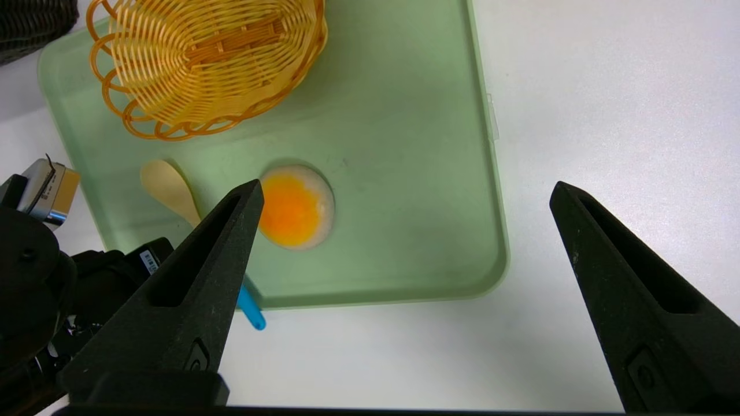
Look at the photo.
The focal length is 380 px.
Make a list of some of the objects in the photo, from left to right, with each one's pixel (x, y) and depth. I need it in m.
wooden spoon: [158, 178]; 0.336 m
yellow wicker basket: [171, 70]; 0.289 m
green tray: [393, 111]; 0.267 m

